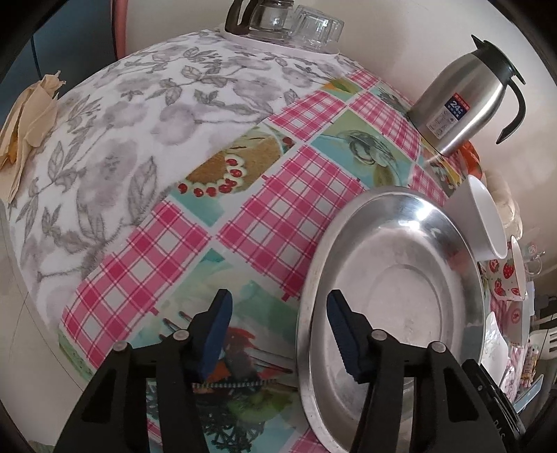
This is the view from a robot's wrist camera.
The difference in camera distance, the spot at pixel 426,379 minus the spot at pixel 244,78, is -16cm.
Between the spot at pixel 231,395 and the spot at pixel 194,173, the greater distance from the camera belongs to the spot at pixel 194,173.
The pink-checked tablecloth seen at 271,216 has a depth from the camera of 15cm.
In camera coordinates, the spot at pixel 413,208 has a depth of 16cm.
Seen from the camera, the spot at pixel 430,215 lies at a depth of 17cm.
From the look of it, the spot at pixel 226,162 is 16cm from the camera.
